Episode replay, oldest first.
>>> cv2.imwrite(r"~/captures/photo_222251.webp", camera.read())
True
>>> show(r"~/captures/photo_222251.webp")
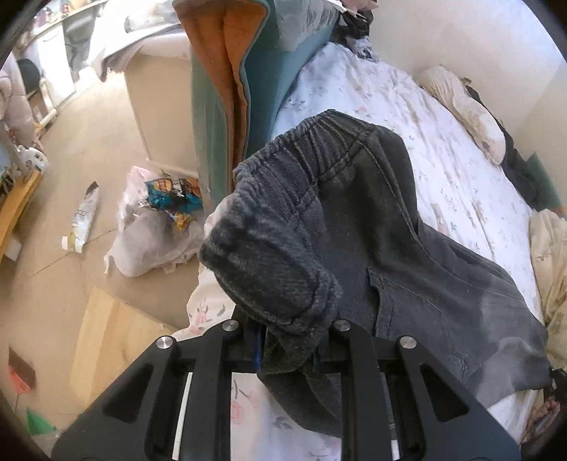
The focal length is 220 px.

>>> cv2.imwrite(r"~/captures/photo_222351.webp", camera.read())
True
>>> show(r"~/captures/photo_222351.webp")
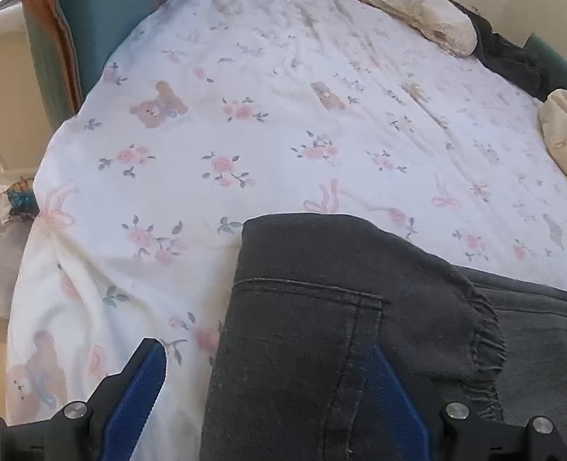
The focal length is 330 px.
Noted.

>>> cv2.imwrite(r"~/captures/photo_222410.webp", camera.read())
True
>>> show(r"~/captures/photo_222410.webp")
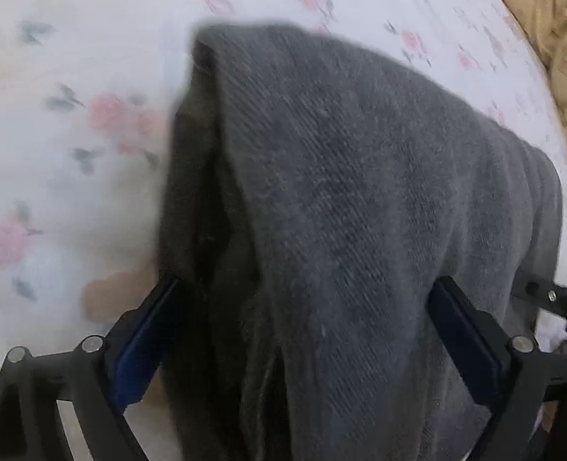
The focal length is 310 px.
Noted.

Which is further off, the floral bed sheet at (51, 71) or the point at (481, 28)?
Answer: The point at (481, 28)
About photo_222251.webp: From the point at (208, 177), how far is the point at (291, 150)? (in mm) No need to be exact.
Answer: Around 155 mm
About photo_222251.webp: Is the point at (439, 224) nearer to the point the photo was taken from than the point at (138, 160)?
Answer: Yes
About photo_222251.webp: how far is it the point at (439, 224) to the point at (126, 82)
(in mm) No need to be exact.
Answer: Around 735 mm
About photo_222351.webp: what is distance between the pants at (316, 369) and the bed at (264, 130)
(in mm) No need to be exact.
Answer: Around 264 mm
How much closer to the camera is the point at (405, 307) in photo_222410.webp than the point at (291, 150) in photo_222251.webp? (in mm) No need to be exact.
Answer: 34 mm
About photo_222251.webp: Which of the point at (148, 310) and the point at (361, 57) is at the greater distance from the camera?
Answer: The point at (361, 57)
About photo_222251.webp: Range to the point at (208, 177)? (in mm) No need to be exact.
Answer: Around 247 mm
